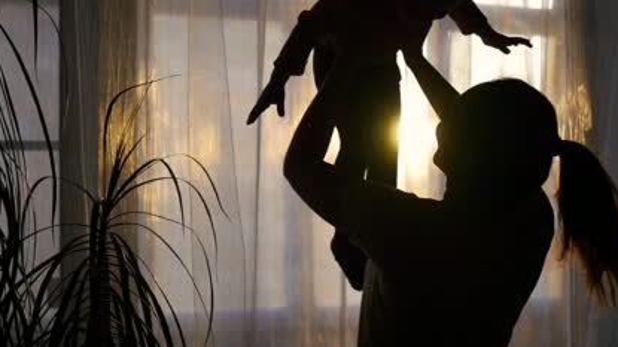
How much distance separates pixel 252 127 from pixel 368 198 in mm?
1624

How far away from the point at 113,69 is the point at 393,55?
1.49 metres

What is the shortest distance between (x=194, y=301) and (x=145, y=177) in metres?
0.40

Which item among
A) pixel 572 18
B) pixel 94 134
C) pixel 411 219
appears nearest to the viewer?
pixel 411 219

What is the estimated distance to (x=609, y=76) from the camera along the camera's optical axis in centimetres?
293

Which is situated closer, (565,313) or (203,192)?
(203,192)

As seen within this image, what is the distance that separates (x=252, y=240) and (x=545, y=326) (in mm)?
1120

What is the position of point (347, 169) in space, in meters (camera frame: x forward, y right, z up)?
(1.10, 0.05, 0.01)

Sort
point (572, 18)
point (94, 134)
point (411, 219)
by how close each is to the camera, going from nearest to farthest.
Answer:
point (411, 219) < point (94, 134) < point (572, 18)

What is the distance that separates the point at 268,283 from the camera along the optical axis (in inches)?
101

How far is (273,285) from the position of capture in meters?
2.57

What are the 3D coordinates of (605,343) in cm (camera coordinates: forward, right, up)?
(290, 106, -61)

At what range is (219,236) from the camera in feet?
8.16

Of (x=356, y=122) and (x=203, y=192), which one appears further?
(x=203, y=192)

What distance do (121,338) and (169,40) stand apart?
133 centimetres

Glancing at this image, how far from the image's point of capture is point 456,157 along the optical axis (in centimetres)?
98

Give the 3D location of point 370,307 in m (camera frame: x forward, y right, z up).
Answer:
(1.01, 0.08, -0.17)

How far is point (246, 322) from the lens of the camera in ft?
8.26

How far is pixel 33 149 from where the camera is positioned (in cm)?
229

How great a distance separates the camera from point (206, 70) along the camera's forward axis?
2.46 meters

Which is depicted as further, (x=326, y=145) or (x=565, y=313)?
(x=565, y=313)

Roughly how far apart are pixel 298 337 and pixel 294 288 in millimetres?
158

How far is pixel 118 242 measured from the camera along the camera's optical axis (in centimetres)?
152
